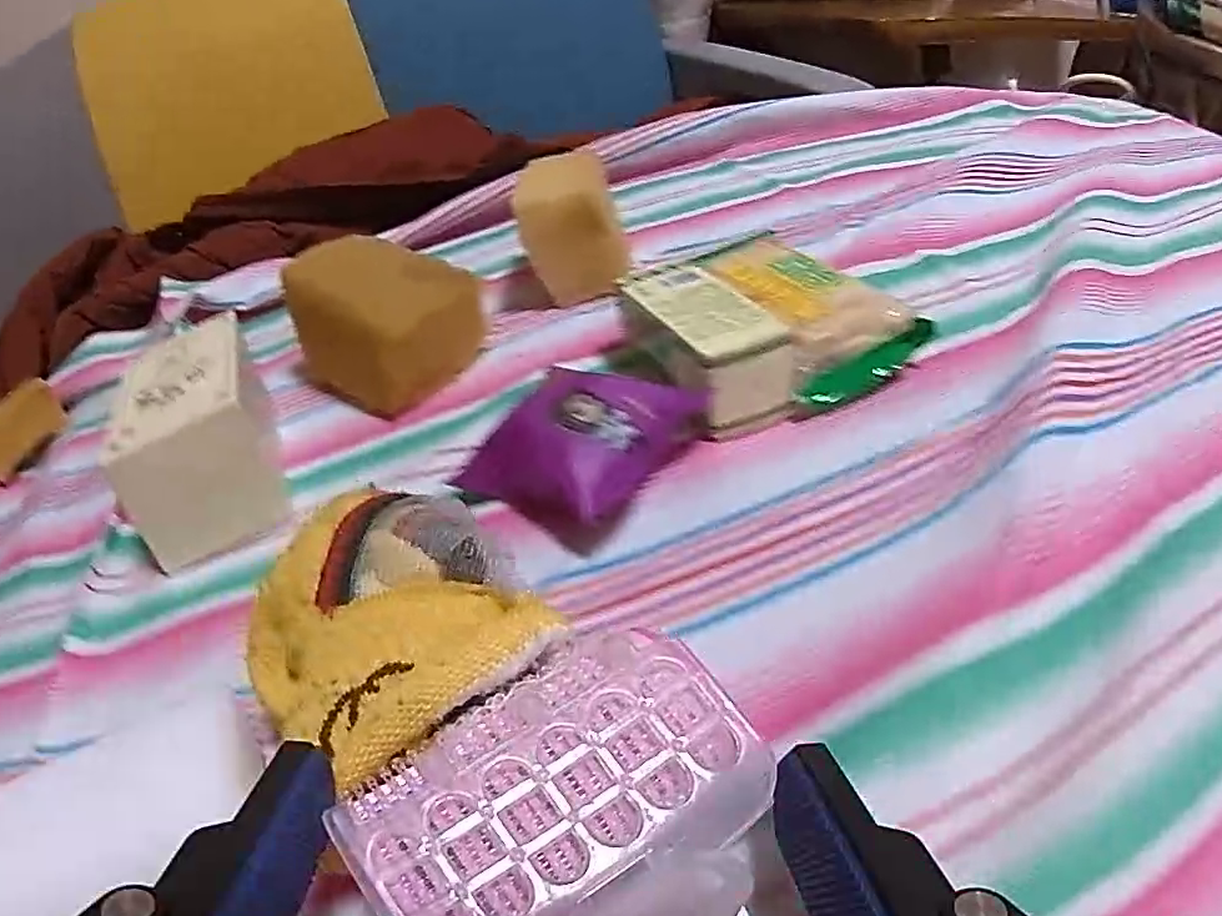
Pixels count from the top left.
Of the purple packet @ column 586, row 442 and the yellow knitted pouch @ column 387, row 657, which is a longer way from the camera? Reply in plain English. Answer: Of the purple packet @ column 586, row 442 and the yellow knitted pouch @ column 387, row 657, the camera is farther from the purple packet.
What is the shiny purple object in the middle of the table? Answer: a small purple packet
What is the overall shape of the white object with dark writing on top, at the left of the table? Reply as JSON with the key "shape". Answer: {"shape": "box"}
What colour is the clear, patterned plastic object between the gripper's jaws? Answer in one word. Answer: pink
